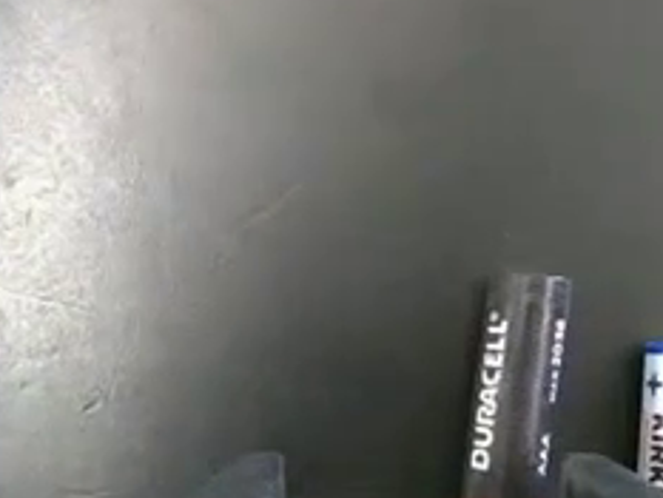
Q1. What is the depth value of the point at <524, 345>? Use meters.
A1. 0.121

Q2. I'd like the distance from the camera to the point at <544, 120>. Use meters.
A2. 0.128

Q3. How far from the camera would you say the point at <547, 399> is? Use meters.
A3. 0.120

